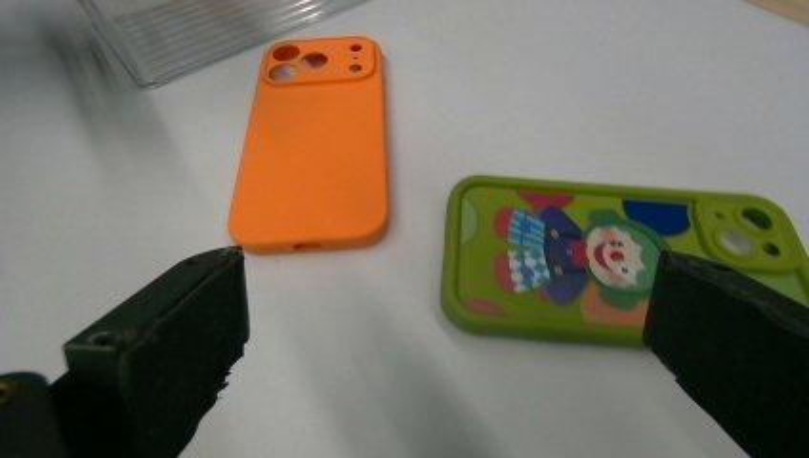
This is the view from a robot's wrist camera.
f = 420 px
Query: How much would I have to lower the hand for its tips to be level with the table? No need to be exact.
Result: about 70 millimetres
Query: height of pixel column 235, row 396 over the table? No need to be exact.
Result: about 0 millimetres
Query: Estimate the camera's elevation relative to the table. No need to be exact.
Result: about 169 millimetres
